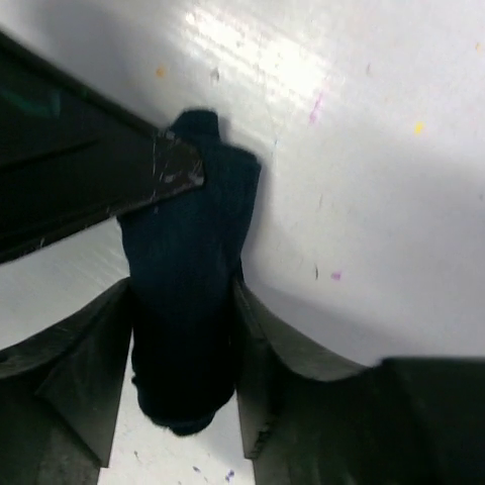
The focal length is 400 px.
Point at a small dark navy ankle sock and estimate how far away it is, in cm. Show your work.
Position in the image: (182, 241)
Edge pixels: (162, 425), (200, 110)
Size in pixels = √((200 − 162)² + (425 − 110)²) = 317 px
Real size ≈ 10.8 cm
Distance = focal length × real size ÷ size in pixels = 400 × 10.8 ÷ 317 = 13.6 cm
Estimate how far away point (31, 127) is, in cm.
10.4
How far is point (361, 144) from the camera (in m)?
0.127
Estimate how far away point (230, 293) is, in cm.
13.7
